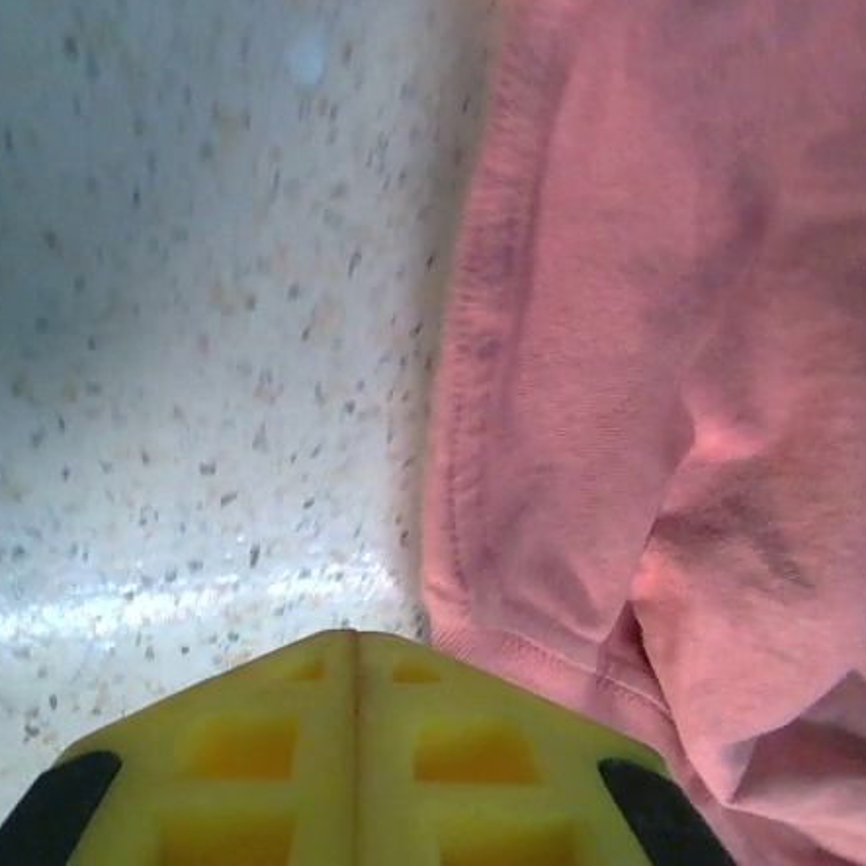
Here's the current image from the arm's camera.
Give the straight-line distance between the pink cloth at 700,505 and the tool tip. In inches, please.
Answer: Something like 5.4 inches.
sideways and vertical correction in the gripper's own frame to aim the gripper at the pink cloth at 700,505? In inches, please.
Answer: Move 3.5 inches right and 1.6 inches down.
